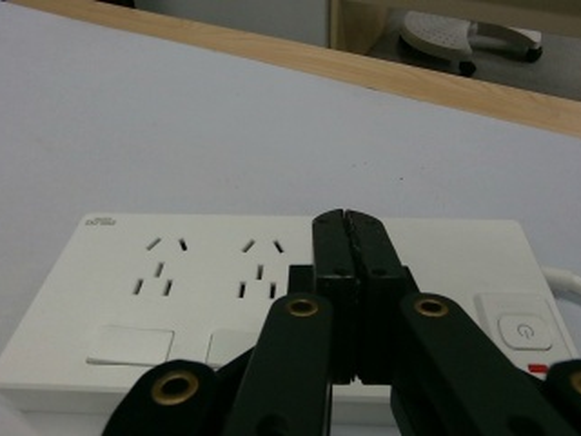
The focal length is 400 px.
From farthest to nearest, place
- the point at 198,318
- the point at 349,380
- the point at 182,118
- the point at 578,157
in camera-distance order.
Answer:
the point at 182,118 > the point at 578,157 > the point at 198,318 > the point at 349,380

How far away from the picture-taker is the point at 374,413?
0.135m

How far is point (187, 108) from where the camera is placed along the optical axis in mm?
311

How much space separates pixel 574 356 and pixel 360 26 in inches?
64.80

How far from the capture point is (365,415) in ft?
0.451

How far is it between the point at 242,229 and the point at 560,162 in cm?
20.9

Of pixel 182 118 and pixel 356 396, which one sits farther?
pixel 182 118

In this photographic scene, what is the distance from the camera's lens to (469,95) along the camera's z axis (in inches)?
13.48

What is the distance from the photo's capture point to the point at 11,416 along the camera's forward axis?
0.516ft

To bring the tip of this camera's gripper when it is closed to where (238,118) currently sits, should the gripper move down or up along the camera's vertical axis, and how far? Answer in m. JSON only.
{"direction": "up", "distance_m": 0.080}

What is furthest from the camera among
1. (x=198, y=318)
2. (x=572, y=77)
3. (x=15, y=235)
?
(x=572, y=77)

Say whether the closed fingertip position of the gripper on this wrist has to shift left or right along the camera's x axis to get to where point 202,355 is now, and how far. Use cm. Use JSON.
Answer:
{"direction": "left", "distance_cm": 4.6}

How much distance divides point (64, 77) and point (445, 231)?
1.150 ft

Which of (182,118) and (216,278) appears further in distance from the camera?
(182,118)

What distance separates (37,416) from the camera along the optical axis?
0.156 meters

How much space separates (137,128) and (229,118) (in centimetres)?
6.8

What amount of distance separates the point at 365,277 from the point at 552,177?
0.220 metres

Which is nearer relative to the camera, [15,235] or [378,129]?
[15,235]

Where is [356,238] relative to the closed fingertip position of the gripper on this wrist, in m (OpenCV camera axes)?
(0.001, -0.002, -0.021)

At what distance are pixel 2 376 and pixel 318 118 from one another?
232mm

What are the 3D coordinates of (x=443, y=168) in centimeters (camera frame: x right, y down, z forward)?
(9.8, -3.2, 24.6)

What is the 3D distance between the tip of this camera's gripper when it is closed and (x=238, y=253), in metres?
0.075

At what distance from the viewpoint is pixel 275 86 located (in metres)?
0.329

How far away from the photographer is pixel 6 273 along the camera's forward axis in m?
0.207

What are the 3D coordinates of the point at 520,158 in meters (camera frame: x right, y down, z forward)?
(0.149, -0.038, 0.248)

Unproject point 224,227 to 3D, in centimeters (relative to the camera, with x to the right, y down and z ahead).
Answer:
(-3.1, 0.5, 18.7)

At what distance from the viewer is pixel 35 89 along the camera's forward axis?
13.53 inches
